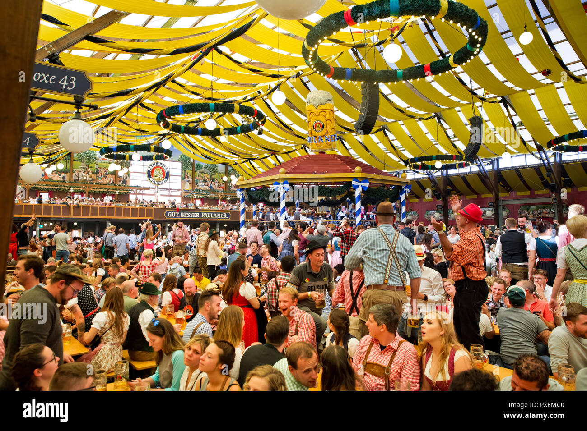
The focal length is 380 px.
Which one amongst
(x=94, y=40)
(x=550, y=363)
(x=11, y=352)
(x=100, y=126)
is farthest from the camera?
(x=100, y=126)

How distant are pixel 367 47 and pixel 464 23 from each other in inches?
241

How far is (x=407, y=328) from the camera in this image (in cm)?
336

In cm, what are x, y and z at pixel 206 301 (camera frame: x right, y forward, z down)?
(-68, 300, 67)

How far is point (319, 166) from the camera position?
12.8 meters

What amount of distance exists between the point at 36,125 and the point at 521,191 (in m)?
20.8

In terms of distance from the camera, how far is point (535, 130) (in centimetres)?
1392

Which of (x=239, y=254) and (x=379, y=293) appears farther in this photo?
(x=239, y=254)

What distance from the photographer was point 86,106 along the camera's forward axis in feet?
13.3

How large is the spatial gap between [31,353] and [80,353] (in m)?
1.29

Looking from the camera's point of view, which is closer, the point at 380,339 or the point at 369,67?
the point at 380,339

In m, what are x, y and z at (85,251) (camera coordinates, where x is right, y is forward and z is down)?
(-5.18, 9.56, 0.90)

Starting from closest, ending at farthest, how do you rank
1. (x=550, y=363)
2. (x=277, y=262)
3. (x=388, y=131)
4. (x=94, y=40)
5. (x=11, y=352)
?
1. (x=11, y=352)
2. (x=550, y=363)
3. (x=94, y=40)
4. (x=277, y=262)
5. (x=388, y=131)

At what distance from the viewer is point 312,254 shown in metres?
3.42

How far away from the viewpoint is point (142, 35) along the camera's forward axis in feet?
19.2

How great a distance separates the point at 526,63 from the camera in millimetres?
12289

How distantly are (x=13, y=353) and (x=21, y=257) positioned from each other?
27.7 inches

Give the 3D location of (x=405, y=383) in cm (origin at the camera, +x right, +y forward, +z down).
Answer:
(56, 191, 84)

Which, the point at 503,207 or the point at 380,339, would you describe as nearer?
the point at 380,339

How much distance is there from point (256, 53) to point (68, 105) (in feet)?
14.0

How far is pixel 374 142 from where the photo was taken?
63.7 feet

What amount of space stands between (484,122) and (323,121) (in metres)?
7.16

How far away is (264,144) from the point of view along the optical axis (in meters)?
21.1
